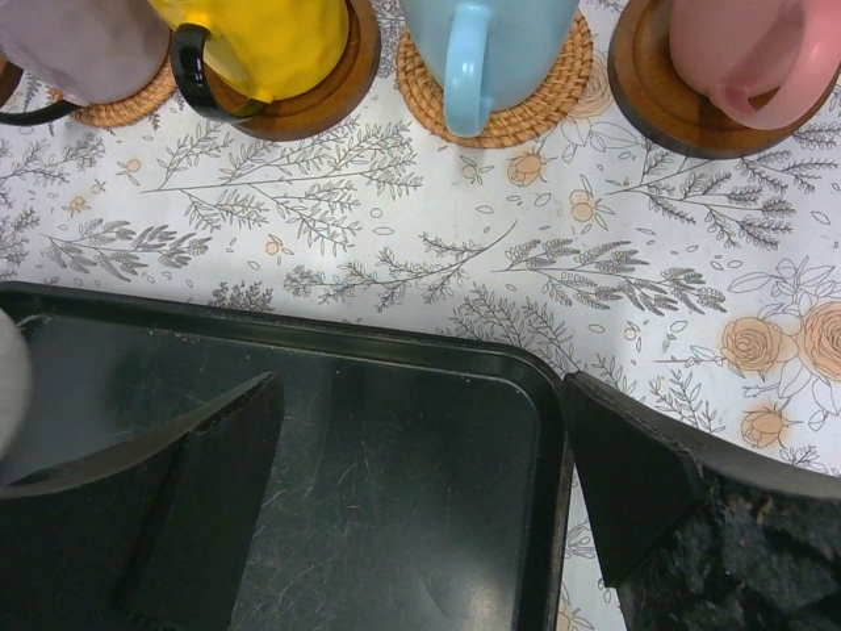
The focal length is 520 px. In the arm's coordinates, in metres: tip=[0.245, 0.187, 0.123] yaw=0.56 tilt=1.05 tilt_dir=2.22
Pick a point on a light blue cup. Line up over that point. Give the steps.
Light blue cup: pixel (503, 49)
Where the gripper would land: (460, 395)
Gap right in the picture ~ 0.026 m
Gap up in the picture ~ 0.134 m
Picture right, in the arm's axes = (cos(yaw), sin(yaw)) = (cos(0.56), sin(0.56)) = (0.847, 0.531)
Picture up, in the arm's axes = (-sin(yaw), cos(yaw)) = (-0.531, 0.847)
Move = gap right * picture right + gap up * picture up = 0.026 * (0.847, 0.531) + 0.134 * (-0.531, 0.847) = (-0.049, 0.127) m
Target = tip + move = (0.245, 0.187) + (-0.049, 0.127) = (0.196, 0.314) m
Length of the move = sqrt((-0.049)**2 + 0.127**2) = 0.136 m
Lined up before moving (within 0.02 m)? 0.136 >= 0.02, so no
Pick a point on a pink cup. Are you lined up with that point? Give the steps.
Pink cup: pixel (737, 49)
Where the gripper would land: (460, 395)
Gap right in the picture ~ 0.123 m
Gap up in the picture ~ 0.140 m
Picture right, in the arm's axes = (cos(yaw), sin(yaw)) = (cos(0.56), sin(0.56)) = (0.847, 0.531)
Picture up, in the arm's axes = (-sin(yaw), cos(yaw)) = (-0.531, 0.847)
Move = gap right * picture right + gap up * picture up = 0.123 * (0.847, 0.531) + 0.140 * (-0.531, 0.847) = (0.030, 0.184) m
Target = tip + move = (0.245, 0.187) + (0.030, 0.184) = (0.275, 0.371) m
Length of the move = sqrt(0.030**2 + 0.184**2) = 0.186 m
Lined up (within 0.02 m)? 0.186 >= 0.02, so no
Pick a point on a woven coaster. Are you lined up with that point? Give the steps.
Woven coaster: pixel (515, 125)
Where the gripper would land: (460, 395)
Gap right in the picture ~ 0.032 m
Gap up in the picture ~ 0.142 m
Picture right, in the arm's axes = (cos(yaw), sin(yaw)) = (cos(0.56), sin(0.56)) = (0.847, 0.531)
Picture up, in the arm's axes = (-sin(yaw), cos(yaw)) = (-0.531, 0.847)
Move = gap right * picture right + gap up * picture up = 0.032 * (0.847, 0.531) + 0.142 * (-0.531, 0.847) = (-0.048, 0.137) m
Target = tip + move = (0.245, 0.187) + (-0.048, 0.137) = (0.197, 0.324) m
Length of the move = sqrt((-0.048)**2 + 0.137**2) = 0.145 m
Lined up (within 0.02 m)? 0.145 >= 0.02, so no
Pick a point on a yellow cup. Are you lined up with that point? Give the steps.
Yellow cup: pixel (272, 49)
Where the gripper would land: (460, 395)
Gap right in the picture ~ -0.082 m
Gap up in the picture ~ 0.163 m
Picture right, in the arm's axes = (cos(yaw), sin(yaw)) = (cos(0.56), sin(0.56)) = (0.847, 0.531)
Picture up, in the arm's axes = (-sin(yaw), cos(yaw)) = (-0.531, 0.847)
Move = gap right * picture right + gap up * picture up = -0.082 * (0.847, 0.531) + 0.163 * (-0.531, 0.847) = (-0.156, 0.095) m
Target = tip + move = (0.245, 0.187) + (-0.156, 0.095) = (0.089, 0.282) m
Length of the move = sqrt((-0.156)**2 + 0.095**2) = 0.183 m
Lined up (within 0.02 m)? 0.183 >= 0.02, so no
